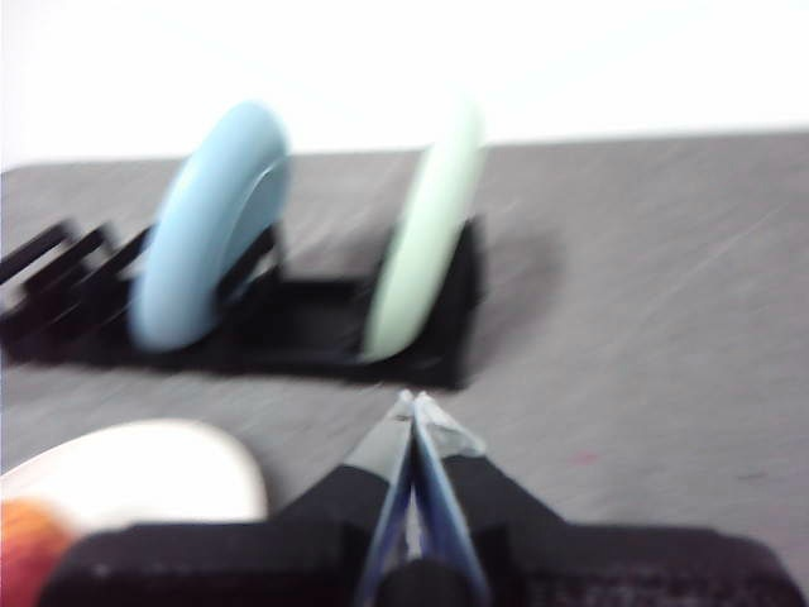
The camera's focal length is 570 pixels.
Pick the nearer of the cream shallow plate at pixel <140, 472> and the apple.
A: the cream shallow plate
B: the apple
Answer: B
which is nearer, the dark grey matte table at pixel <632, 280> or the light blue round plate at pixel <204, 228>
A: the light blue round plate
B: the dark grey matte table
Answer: A
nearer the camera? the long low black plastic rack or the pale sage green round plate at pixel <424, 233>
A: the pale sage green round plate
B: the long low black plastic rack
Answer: A
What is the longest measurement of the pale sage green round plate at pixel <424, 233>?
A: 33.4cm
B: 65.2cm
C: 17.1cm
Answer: C
